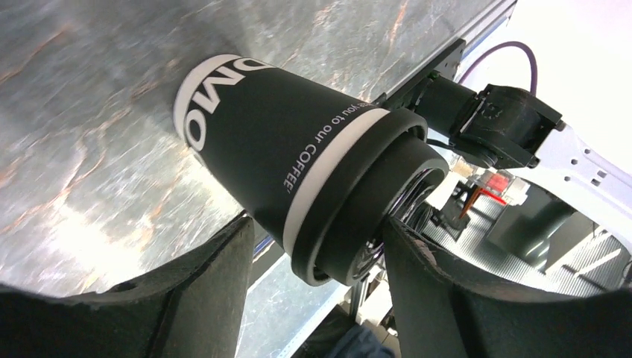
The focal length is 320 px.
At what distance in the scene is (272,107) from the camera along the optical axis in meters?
0.14

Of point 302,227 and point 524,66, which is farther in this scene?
point 524,66

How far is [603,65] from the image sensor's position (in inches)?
20.38

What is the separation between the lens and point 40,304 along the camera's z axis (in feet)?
0.13

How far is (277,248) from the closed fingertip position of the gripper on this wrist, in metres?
0.22

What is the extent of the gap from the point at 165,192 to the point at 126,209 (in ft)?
0.08

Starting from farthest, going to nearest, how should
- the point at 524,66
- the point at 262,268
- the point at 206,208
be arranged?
the point at 524,66 > the point at 262,268 > the point at 206,208

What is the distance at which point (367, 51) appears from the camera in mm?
282

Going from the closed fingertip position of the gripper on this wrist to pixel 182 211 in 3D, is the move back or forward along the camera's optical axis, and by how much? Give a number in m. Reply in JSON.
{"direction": "forward", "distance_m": 0.068}

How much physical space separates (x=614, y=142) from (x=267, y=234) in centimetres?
64.7

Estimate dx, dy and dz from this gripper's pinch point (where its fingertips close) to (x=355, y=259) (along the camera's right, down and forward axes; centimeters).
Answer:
(1.4, 1.0, -3.3)

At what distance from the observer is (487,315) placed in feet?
0.18

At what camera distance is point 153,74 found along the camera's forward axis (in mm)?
153

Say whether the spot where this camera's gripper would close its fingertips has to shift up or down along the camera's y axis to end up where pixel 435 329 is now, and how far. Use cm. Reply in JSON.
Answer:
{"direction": "down", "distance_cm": 1.9}

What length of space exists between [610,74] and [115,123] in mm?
691

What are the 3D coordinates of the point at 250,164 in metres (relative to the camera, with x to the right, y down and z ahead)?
(-0.029, -0.006, 0.132)

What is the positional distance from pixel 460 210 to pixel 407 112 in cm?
409.9

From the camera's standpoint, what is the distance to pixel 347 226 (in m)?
0.12

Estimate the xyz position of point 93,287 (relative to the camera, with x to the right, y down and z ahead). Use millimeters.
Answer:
(-139, 66, 195)

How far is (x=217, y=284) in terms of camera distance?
9.5 centimetres

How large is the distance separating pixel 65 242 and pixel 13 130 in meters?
0.07

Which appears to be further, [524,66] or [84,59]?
[524,66]

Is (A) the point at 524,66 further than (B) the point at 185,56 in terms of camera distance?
Yes

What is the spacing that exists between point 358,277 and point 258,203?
0.168ft

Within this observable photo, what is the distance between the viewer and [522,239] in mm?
3856

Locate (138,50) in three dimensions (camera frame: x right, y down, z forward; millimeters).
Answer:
(-81, -57, 141)

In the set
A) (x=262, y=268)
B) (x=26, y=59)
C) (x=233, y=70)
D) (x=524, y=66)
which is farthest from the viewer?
(x=524, y=66)
